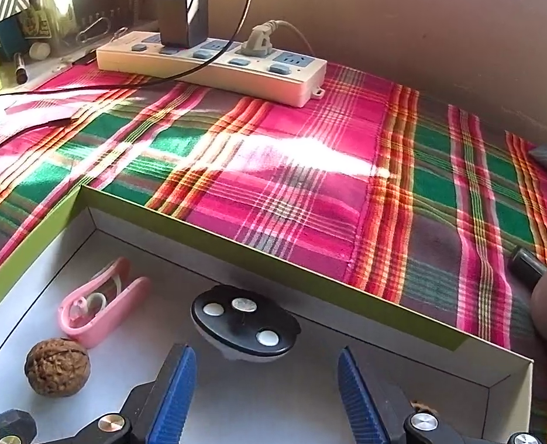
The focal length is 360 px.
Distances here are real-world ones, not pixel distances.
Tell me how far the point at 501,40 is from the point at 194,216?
16.45 inches

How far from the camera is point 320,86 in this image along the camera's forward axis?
0.349 m

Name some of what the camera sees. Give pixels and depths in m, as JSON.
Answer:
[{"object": "black charger", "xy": [182, 17], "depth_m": 0.313}, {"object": "white power strip", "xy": [257, 82], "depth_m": 0.309}, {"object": "round black disc", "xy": [244, 322], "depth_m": 0.140}]

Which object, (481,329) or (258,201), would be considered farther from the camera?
(258,201)

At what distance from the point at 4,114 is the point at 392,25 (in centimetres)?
45.7

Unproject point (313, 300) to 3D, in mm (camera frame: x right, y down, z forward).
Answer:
(18, 35, 155)

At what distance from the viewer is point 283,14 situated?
0.442 m

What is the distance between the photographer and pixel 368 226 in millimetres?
216

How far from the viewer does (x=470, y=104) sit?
407 millimetres

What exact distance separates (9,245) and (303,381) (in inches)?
7.62

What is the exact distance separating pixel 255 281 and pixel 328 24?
0.405m

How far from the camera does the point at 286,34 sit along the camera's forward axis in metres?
0.452

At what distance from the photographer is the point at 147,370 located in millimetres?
142

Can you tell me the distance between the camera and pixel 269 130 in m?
0.280

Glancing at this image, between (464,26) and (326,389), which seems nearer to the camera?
(326,389)

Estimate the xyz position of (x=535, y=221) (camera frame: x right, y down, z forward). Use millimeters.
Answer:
(222, -7, 247)

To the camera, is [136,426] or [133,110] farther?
[133,110]

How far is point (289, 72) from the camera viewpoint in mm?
303
